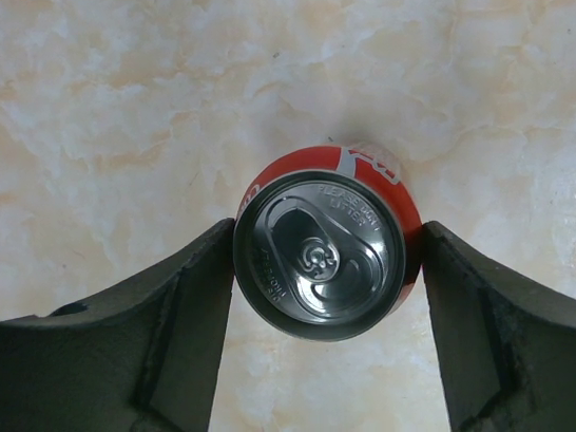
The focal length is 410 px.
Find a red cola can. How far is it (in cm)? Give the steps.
Pixel: (328, 231)
Edges: (324, 145), (330, 340)
Span in pixels = sqrt((330 - 324)^2 + (340 - 145)^2) = 195 px
Real span ≈ 6.2 cm
Depth = focal length * real span / span in pixels = 410 * 6.2 / 195 = 13.0 cm
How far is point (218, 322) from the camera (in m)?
0.121
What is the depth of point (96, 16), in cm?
25.8
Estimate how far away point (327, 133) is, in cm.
23.8
